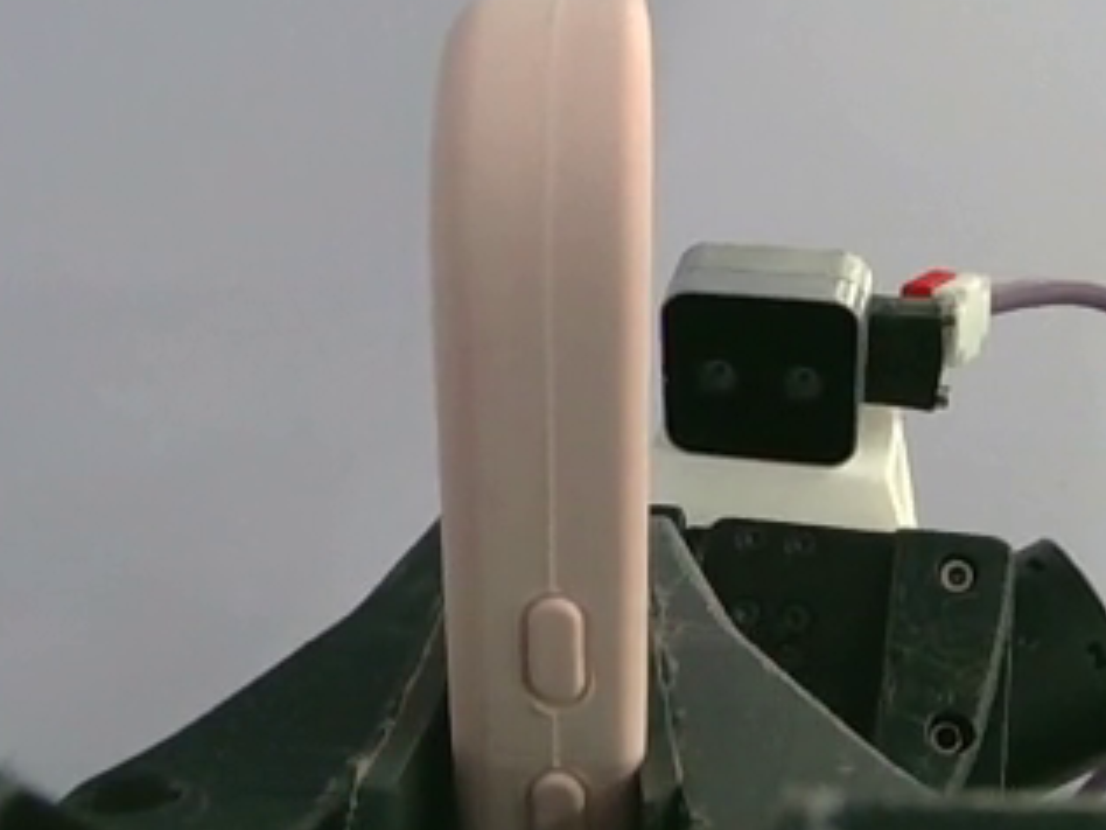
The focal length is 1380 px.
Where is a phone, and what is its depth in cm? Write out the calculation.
Position in the image: (544, 68)
Endpoints: (446, 581), (645, 581)
Size in pixels = 645 − 446 = 199 px
Physical size ≈ 1.2 cm
Depth = focal length × physical size ÷ size in pixels = 1380 × 1.2 ÷ 199 = 8.3 cm
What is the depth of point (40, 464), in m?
0.78
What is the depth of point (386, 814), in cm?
7.4
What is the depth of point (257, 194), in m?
0.77
